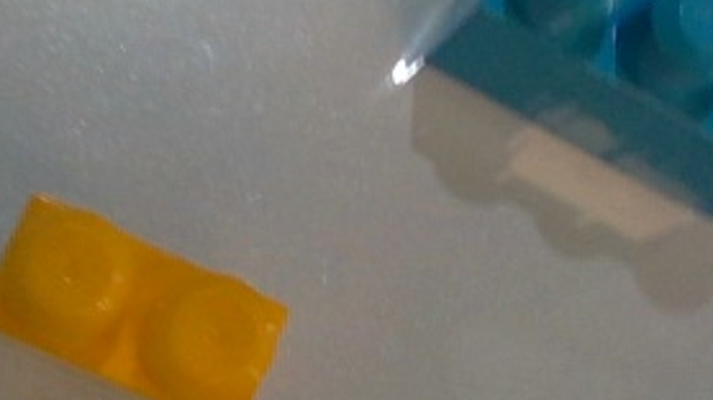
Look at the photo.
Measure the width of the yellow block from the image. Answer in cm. Approximately 2.9 centimeters.
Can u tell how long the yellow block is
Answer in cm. Approximately 5.7 centimeters.
